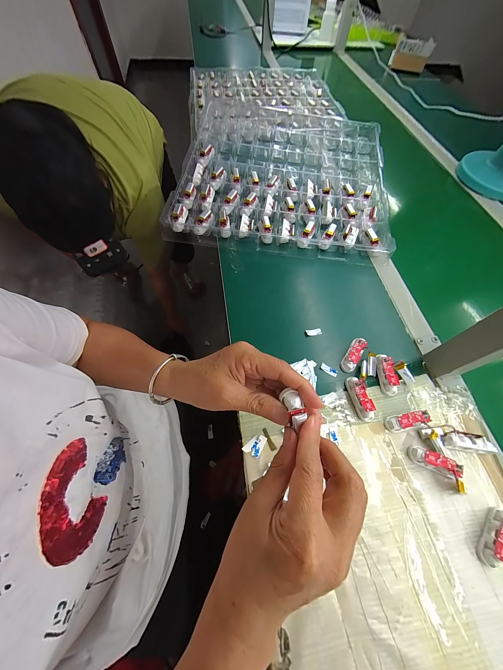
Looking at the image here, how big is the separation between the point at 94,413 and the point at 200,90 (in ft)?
3.332

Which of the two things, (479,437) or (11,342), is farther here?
(479,437)

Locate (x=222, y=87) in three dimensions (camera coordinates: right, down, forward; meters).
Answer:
(-0.095, -0.823, 0.784)

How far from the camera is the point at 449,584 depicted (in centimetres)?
25.4

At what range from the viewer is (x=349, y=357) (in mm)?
359

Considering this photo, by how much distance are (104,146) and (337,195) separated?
1.862ft

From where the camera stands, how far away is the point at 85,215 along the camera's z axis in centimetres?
49.5

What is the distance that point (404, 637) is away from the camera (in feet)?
0.771

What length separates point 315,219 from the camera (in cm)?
49.7

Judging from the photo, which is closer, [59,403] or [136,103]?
[59,403]

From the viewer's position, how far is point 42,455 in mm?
200

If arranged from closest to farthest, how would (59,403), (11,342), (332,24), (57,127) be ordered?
(11,342) → (59,403) → (57,127) → (332,24)

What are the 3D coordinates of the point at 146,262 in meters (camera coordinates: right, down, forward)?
(-0.396, -0.273, 0.886)

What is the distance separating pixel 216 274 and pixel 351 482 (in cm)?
137.7

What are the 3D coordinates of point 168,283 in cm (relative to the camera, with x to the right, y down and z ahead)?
(-33.1, -20.5, 94.5)

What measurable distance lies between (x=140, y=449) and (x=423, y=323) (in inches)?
19.64

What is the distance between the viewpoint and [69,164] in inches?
16.66

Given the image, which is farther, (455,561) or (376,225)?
(376,225)

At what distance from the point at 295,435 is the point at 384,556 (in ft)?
0.687

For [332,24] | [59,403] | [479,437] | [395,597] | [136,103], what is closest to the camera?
[59,403]

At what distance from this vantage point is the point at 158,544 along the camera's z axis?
312 millimetres

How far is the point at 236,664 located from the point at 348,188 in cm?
69.8

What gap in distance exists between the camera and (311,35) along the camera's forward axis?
44.17 inches
